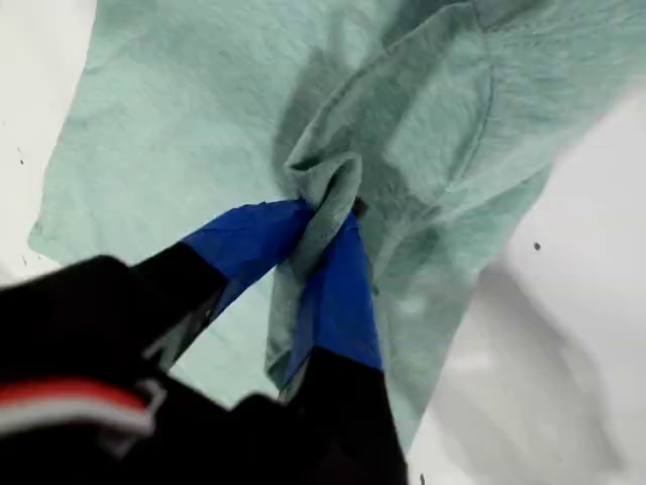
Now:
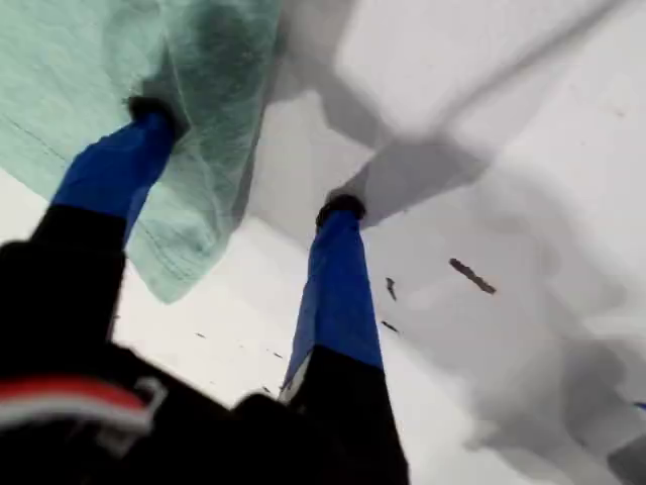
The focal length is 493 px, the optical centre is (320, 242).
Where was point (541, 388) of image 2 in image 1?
out of view
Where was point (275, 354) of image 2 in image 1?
out of view
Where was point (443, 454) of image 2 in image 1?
out of view
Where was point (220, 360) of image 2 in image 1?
out of view
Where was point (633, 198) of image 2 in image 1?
[561, 430]
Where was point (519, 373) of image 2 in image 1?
out of view
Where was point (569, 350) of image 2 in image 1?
out of view
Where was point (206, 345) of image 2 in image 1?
out of view
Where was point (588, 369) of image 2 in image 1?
out of view
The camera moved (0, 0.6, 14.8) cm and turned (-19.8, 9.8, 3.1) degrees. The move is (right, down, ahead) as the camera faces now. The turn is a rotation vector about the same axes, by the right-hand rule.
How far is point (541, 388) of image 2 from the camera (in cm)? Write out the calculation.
Match in image 1: out of view, so can't triangulate
Depth by eye: about 17.3 cm
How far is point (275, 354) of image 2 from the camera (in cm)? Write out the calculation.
Match in image 1: out of view, so can't triangulate
Depth by eye: about 20.8 cm
